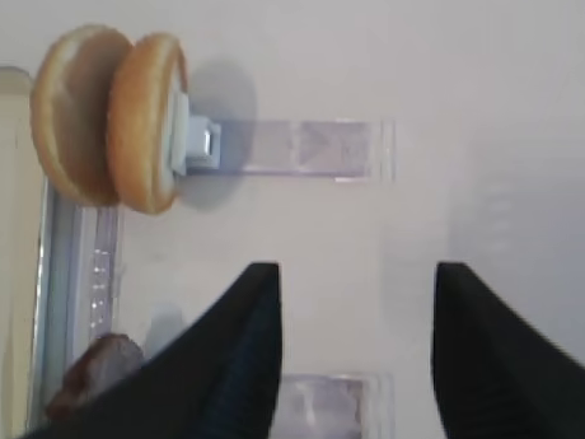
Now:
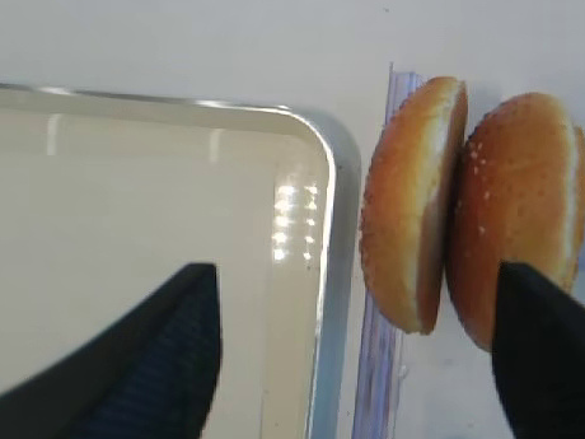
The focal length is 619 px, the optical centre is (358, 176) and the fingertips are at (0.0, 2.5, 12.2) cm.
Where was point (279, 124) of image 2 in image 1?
[17, 82]
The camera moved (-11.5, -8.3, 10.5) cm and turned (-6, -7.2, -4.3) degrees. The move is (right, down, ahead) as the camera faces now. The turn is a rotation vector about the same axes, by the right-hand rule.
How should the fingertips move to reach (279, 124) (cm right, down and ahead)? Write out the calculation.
Match in image 1: (17, 82)
Lens distortion: small
Corrected for the turn = (17, 82) rotated by (6, 7.2, 4.3) degrees = (116, 0)
Parallax in x = 116 - 279 = -163 px
Pixels from centre = 116 - 358 = -242 px
Depth = (focal length × move right - pixels from centre × move ahead) / parallax = (619 × (-11.5) - (-242) × 10.5) / (-163) = (-7118.5 - (-2541)) / (-163) = -4577.5 / (-163) = 28.1 cm
Right of the camera = (x - centre x) × depth / focal length = (279 - 358) × 28.1 / 619 = -3.6 cm
Down from the camera = (y - centre y) × depth / focal length = (124 - 176) × 28.1 / 619 = -2.4 cm
Offset = (right, down, depth) - fingertips = (-3.6, -2.4, 28.1) - (0.0, 2.5, 12.2) = (-3.6, -4.9, 15.9) cm
Between the fingers? no
